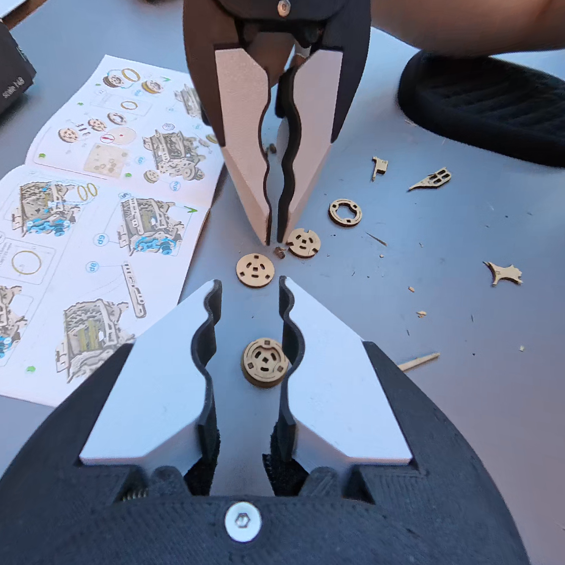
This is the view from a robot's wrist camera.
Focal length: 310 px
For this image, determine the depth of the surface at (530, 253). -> 263 mm
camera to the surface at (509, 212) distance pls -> 283 mm
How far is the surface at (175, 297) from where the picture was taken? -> 187 mm
